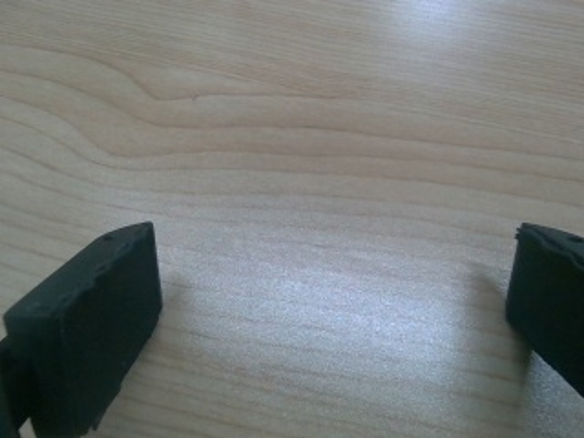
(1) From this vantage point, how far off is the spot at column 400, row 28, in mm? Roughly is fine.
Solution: 149
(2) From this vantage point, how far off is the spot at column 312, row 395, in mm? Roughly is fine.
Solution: 92
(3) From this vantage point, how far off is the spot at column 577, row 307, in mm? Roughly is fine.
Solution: 68
